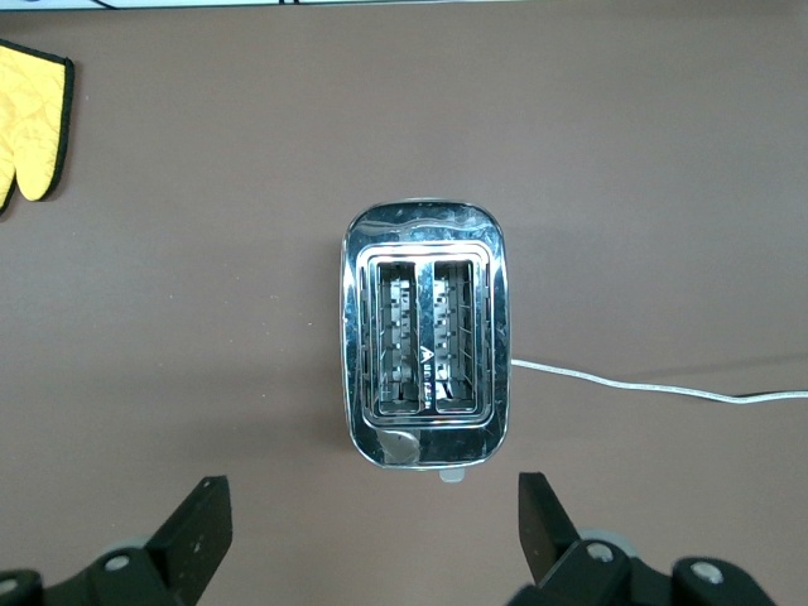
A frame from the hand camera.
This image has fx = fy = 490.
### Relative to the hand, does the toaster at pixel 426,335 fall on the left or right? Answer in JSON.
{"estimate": "right"}

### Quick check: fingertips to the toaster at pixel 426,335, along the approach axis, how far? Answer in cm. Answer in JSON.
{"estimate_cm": 29}

